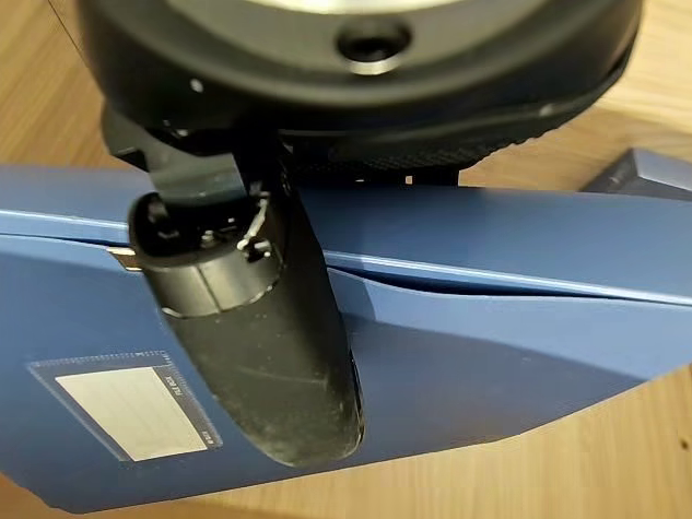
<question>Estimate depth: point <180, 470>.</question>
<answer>6.7 inches.</answer>
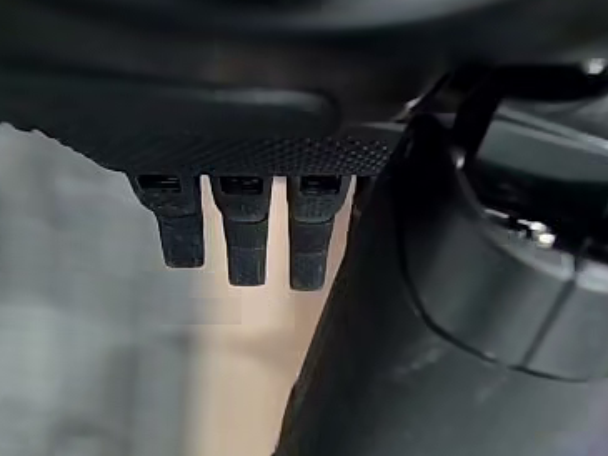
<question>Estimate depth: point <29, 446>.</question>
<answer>21.8 inches.</answer>
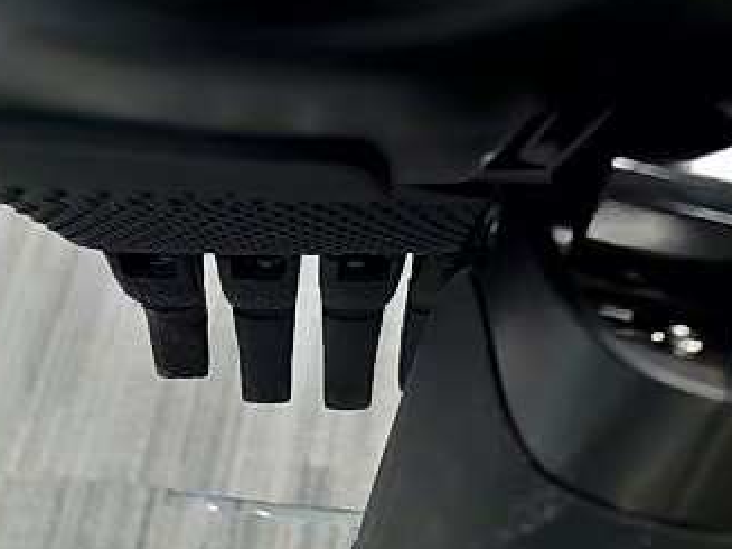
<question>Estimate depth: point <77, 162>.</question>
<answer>2.5 inches.</answer>
